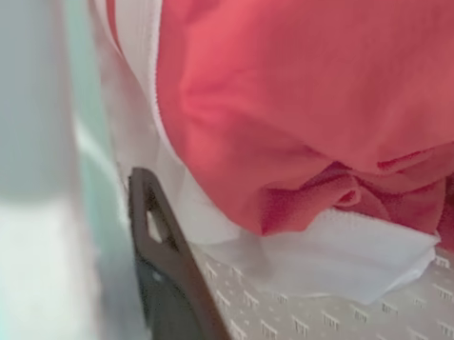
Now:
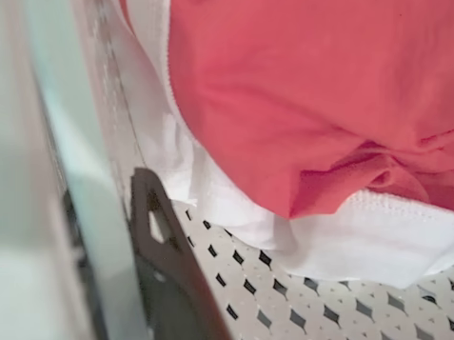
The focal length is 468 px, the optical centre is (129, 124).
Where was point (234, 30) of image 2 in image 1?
moved
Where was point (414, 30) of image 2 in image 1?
moved
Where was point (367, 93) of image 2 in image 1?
moved
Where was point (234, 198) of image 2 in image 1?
moved
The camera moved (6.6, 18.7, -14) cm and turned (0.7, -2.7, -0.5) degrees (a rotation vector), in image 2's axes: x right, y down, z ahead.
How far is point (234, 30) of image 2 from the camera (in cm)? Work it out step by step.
Same point in image 1: it moved, so can't triangulate
Depth by eye ~ 12.7 cm
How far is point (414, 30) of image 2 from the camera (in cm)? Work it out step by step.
Same point in image 1: it moved, so can't triangulate
Depth by eye ~ 13.7 cm
